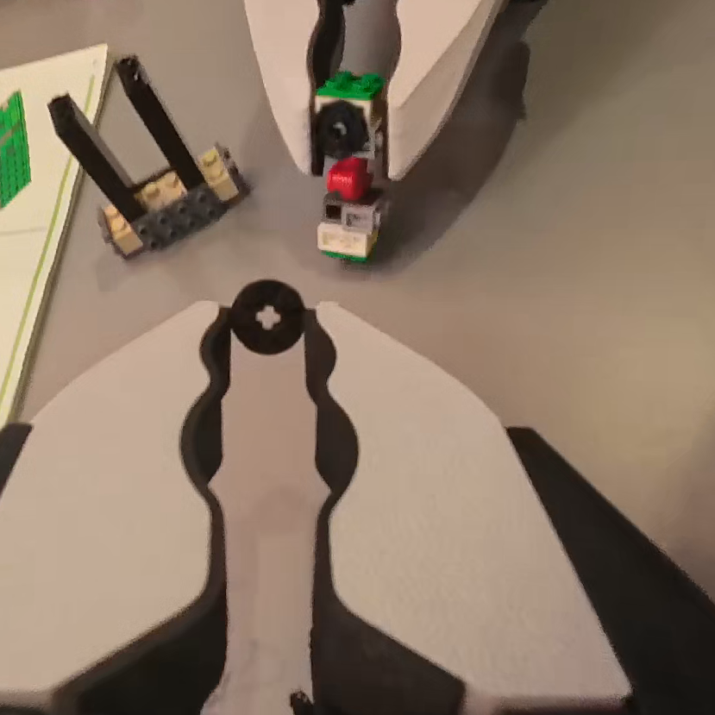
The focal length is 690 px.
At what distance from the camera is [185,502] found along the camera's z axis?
8.1 cm

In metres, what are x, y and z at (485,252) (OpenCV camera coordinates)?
(0.037, -0.032, 0.224)

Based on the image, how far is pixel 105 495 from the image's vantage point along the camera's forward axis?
81 mm

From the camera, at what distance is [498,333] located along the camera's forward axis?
0.211 m

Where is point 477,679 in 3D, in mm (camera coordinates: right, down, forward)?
(10, 30, 66)

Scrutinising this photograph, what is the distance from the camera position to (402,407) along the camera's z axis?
0.101 m

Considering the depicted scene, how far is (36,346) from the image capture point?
0.804 feet

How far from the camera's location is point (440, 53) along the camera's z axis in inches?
7.27

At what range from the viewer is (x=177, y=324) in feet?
0.375

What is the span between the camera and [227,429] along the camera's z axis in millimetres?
214

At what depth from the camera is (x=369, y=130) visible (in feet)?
0.640
